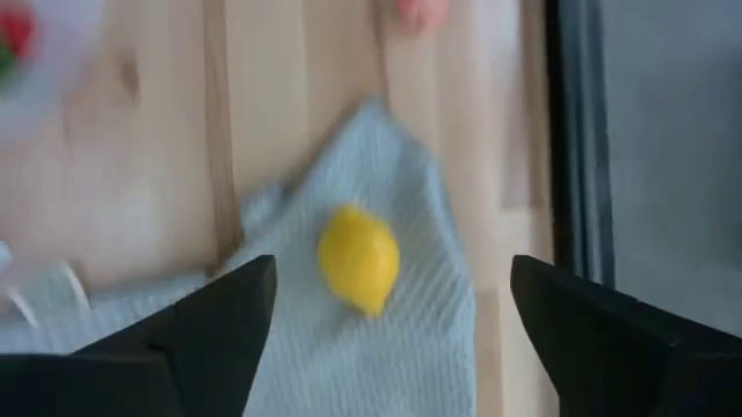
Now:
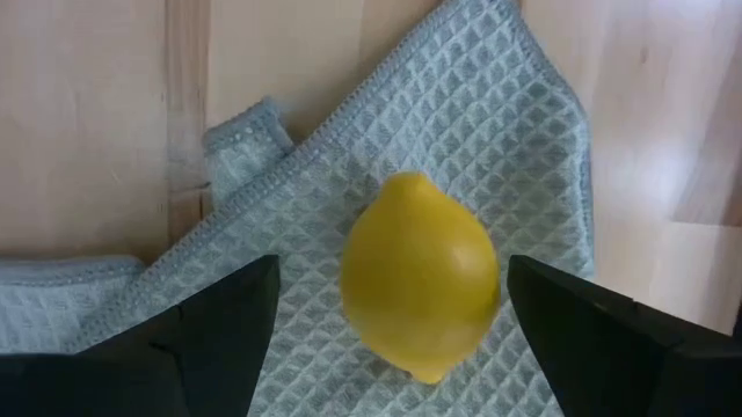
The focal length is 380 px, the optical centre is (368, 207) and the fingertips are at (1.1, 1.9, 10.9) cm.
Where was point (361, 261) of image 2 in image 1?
[332, 250]
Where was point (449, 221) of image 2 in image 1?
[371, 229]
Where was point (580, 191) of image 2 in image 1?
[438, 197]
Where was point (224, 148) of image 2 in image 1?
[251, 206]
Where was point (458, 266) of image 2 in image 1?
[376, 250]
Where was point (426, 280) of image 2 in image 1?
[364, 253]
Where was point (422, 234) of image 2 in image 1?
[360, 231]
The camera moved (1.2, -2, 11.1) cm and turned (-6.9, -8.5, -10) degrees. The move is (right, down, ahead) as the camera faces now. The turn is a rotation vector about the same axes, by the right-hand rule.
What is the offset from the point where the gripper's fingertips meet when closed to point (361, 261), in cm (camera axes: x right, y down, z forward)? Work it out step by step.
Same point in image 1: (332, 250)
Lens distortion: small
Without the rotation = (332, 250) rotated by (6.9, 8.5, 10) degrees = (385, 202)
Parallax in y = 202 - 261 = -59 px
Pixels from centre = 202 - 207 = -5 px
Depth = (focal length * move down - pixels from centre * move ahead) / parallax = (380 * (-2) - (-5) * 11.1) / (-59) = (-760 - (-55.5)) / (-59) = -704.5 / (-59) = 11.9 cm
Right of the camera = (x - centre x) * depth / focal length = (361 - 368) * 11.9 / 380 = -0.2 cm
Down from the camera = (y - centre y) * depth / focal length = (261 - 207) * 11.9 / 380 = 1.7 cm
Offset = (right, down, depth) - fingertips = (-0.2, 1.7, 11.9) - (1.1, 1.9, 10.9) = (-1.3, -0.2, 1.0) cm
Would the fingertips close on that exact spot? maybe
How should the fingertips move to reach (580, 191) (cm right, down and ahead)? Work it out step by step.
Same point in image 1: (438, 197)
Lens distortion: small
Without the rotation = (438, 197) rotated by (6.9, 8.5, 10) degrees = (504, 168)
Parallax in x = 504 - 580 = -76 px
Pixels from centre = 504 - 368 = 136 px
Depth = (focal length * move right - pixels from centre * move ahead) / parallax = (380 * 1.2 - 136 * 11.1) / (-76) = (456 - 1509.6) / (-76) = -1053.6 / (-76) = 13.9 cm
Right of the camera = (x - centre x) * depth / focal length = (580 - 368) * 13.9 / 380 = 7.8 cm
Down from the camera = (y - centre y) * depth / focal length = (191 - 207) * 13.9 / 380 = -0.6 cm
Offset = (right, down, depth) - fingertips = (7.8, -0.6, 13.9) - (1.1, 1.9, 10.9) = (6.7, -2.5, 3.0) cm
Would the fingertips close on that exact spot? no
